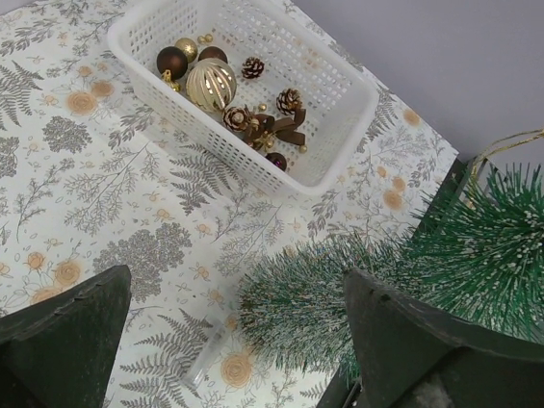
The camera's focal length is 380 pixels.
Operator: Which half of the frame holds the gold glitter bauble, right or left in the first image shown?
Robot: left
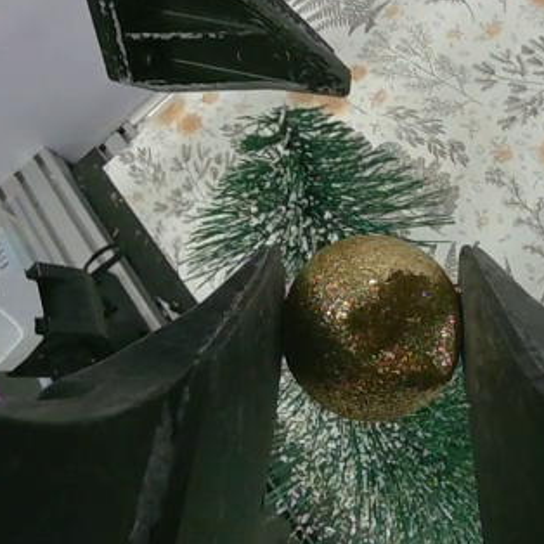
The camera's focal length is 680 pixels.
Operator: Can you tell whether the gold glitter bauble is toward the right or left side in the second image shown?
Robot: right
